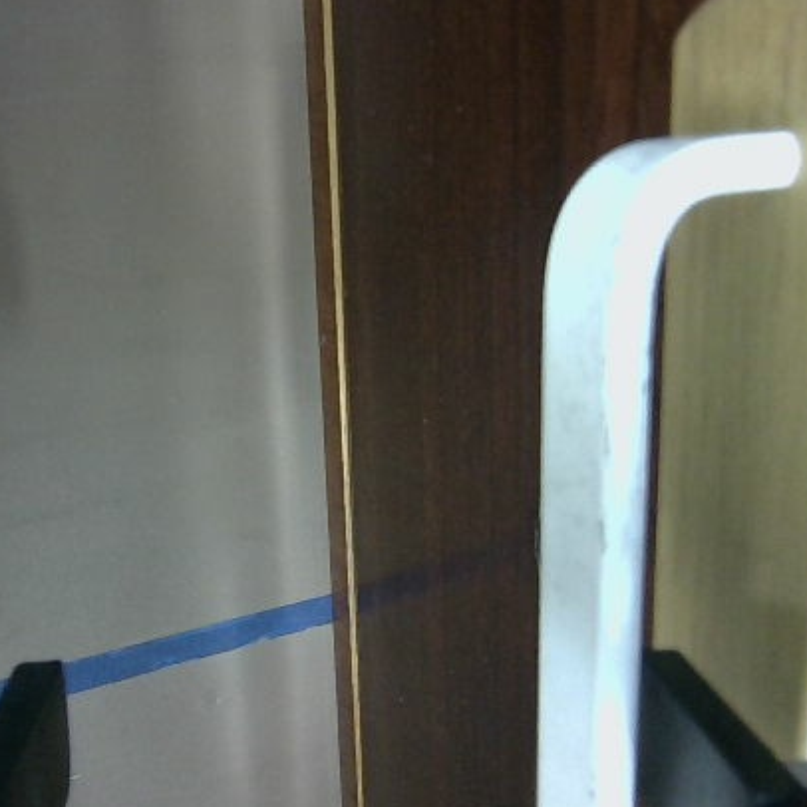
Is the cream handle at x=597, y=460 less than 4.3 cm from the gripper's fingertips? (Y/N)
N
